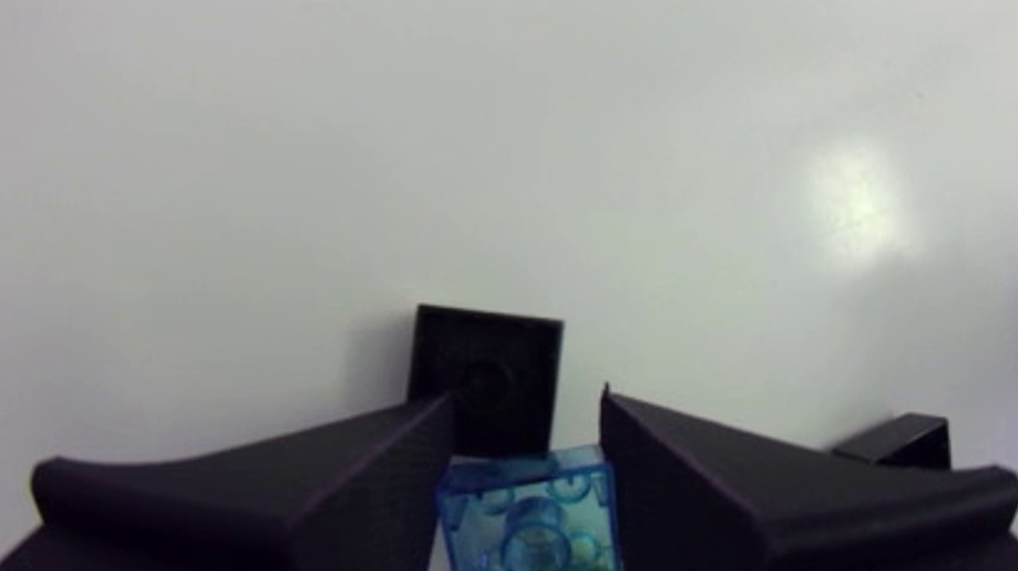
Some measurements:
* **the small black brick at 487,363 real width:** 3 cm
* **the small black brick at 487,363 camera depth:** 12 cm
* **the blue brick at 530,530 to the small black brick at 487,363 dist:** 4 cm
